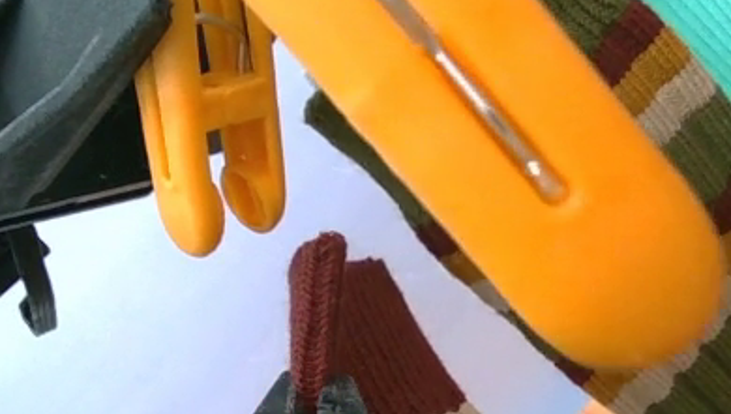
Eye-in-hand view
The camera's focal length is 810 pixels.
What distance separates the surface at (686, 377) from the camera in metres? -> 0.219 meters.
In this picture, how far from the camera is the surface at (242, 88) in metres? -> 0.132 meters.
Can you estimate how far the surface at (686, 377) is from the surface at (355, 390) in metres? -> 0.124 meters.
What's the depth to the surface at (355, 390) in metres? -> 0.135 meters.
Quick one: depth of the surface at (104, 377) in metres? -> 0.712 meters.
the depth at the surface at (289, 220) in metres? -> 0.748 meters.
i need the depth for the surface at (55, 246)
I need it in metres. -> 0.701 meters.
